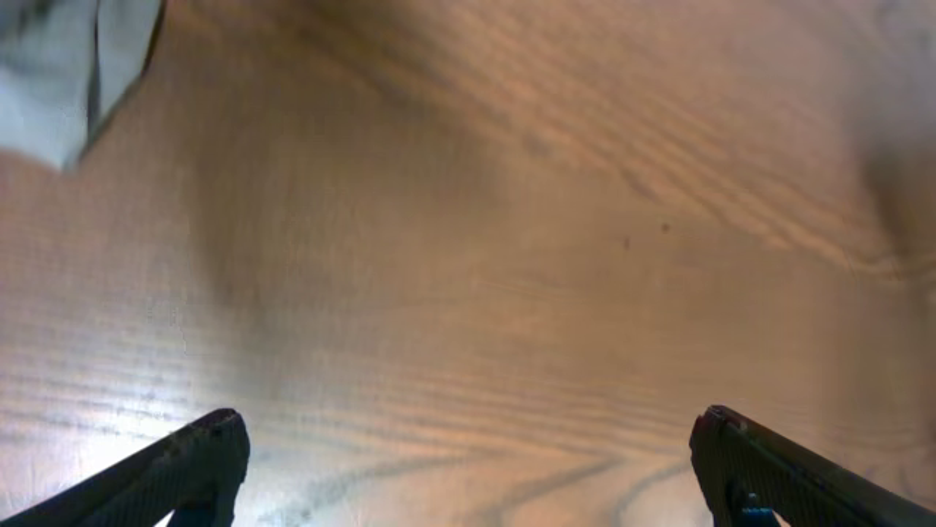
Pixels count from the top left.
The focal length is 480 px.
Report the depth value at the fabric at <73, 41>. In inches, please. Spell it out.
seven inches
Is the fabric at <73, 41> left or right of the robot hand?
left
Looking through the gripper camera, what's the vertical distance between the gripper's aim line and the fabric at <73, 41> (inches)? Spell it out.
three inches up
